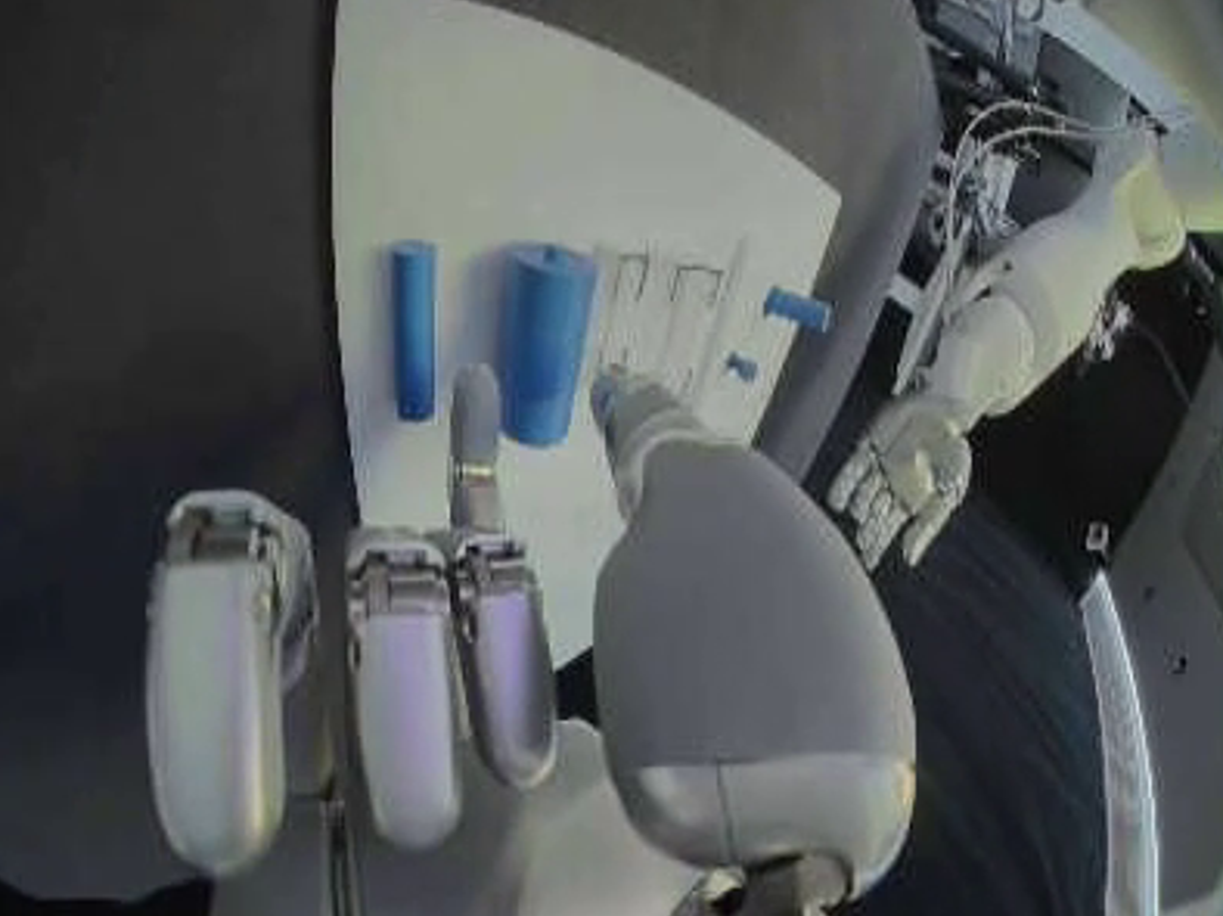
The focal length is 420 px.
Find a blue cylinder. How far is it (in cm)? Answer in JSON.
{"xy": [550, 293], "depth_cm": 12.6}
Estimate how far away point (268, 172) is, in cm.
7.8
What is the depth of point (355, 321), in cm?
11.3
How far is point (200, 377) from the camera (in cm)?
8.9
